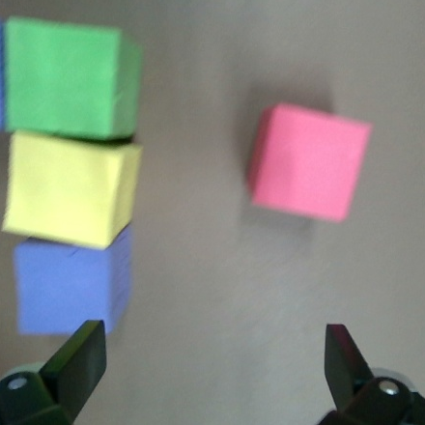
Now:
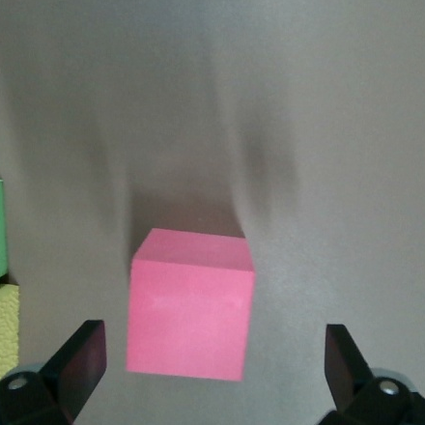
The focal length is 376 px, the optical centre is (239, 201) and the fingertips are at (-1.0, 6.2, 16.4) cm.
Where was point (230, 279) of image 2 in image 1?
[346, 134]
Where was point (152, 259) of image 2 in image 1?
[286, 111]
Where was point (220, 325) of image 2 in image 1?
[334, 172]
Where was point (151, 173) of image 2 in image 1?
[270, 57]
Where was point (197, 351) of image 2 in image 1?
[312, 191]
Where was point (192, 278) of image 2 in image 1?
[317, 129]
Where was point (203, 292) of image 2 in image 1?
[324, 142]
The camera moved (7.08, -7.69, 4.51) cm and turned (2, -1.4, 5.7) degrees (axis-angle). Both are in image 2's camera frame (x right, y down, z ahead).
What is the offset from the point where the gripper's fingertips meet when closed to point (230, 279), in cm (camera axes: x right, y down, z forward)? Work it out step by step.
In image 1: (346, 134)
Lens distortion: small
Corrected for the turn = (346, 134) rotated by (-2, 1.4, -5.7) degrees = (349, 136)
Disparity in y = 136 − 279 = -143 px
Pixels from centre = 136 − 201 = -65 px
Depth = (focal length × move down − pixels from centre × move ahead) ÷ disparity = (376 × (-7.69) − (-65) × 4.51) ÷ (-143) = (-2891.44 − (-293.15)) ÷ (-143) = -2598.29 ÷ (-143) = 18.2 cm
Right of the camera = (x − centre x) × depth ÷ focal length = (230 − 239) × 18.2 ÷ 376 = -0.4 cm
Down from the camera = (y − centre y) × depth ÷ focal length = (279 − 201) × 18.2 ÷ 376 = 3.8 cm
From the fingertips = (right, down, depth) − fingertips = (-0.4, 3.8, 18.2) − (-1.0, 6.2, 16.4) = (0.6, -2.4, 1.8) cm
Would the fingertips close on that exact spot? no
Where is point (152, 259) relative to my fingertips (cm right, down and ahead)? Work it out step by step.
In image 1: (286, 111)
Lens distortion: small
Corrected for the turn = (286, 111) rotated by (-2, 1.4, -5.7) degrees = (286, 120)
Disparity in y = 120 − 259 = -139 px
Pixels from centre = 120 − 201 = -81 px
Depth = (focal length × move down − pixels from centre × move ahead) ÷ disparity = (376 × (-7.69) − (-81) × 4.51) ÷ (-139) = (-2891.44 − (-365.31)) ÷ (-139) = -2526.13 ÷ (-139) = 18.2 cm
Right of the camera = (x − centre x) × depth ÷ focal length = (152 − 239) × 18.2 ÷ 376 = -4.2 cm
Down from the camera = (y − centre y) × depth ÷ focal length = (259 − 201) × 18.2 ÷ 376 = 2.8 cm
From the fingertips = (right, down, depth) − fingertips = (-4.2, 2.8, 18.2) − (-1.0, 6.2, 16.4) = (-3.2, -3.4, 1.8) cm
Would the fingertips close on that exact spot? no
